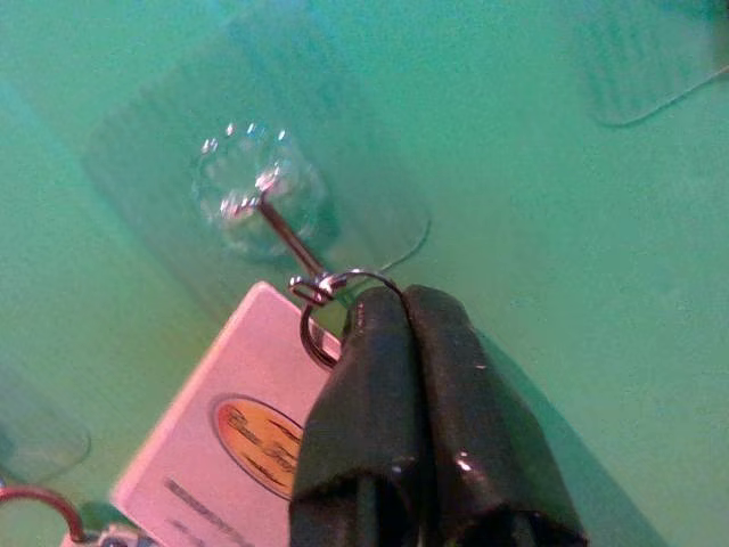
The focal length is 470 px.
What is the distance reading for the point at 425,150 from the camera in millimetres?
100

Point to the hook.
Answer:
[279, 233]

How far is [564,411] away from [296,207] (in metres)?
0.08

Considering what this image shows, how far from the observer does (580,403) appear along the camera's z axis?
11.3 cm

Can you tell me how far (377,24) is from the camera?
0.303 feet

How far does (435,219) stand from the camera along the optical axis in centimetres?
10.2

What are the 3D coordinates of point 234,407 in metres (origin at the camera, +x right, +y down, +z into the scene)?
(-0.029, 0.029, 0.101)

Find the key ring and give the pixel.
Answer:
(341, 300)

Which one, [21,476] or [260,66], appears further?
[21,476]

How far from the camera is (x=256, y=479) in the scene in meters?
0.10

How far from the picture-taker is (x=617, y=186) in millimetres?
100

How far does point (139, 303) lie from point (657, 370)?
125 mm

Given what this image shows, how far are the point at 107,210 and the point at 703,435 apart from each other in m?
0.15

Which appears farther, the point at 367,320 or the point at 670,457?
the point at 670,457

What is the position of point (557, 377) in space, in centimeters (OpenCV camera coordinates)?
(4.6, 2.5, 11.2)

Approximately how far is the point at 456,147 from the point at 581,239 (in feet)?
0.12

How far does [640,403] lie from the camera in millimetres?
112

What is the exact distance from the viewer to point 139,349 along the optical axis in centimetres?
11.3
